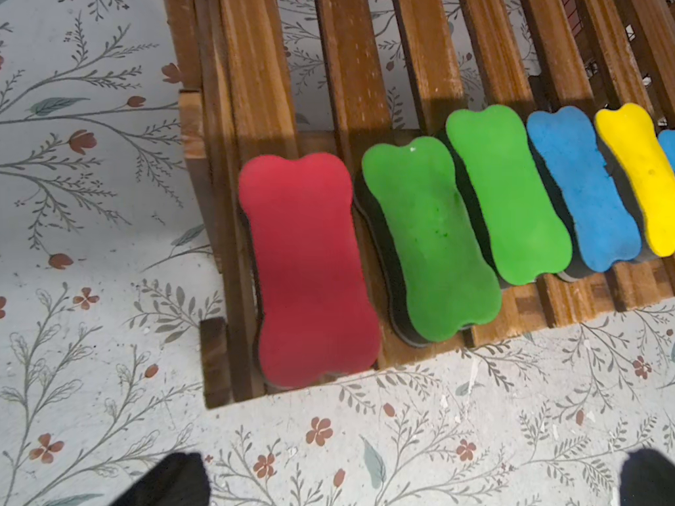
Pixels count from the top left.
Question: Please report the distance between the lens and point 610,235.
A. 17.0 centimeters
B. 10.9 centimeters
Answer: A

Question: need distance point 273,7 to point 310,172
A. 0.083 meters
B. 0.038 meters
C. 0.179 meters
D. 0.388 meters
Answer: A

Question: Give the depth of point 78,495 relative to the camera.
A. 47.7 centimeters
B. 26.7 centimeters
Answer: B

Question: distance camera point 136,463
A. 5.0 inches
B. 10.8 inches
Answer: B

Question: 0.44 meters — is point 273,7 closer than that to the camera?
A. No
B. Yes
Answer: B

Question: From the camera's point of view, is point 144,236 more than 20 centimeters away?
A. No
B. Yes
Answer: B

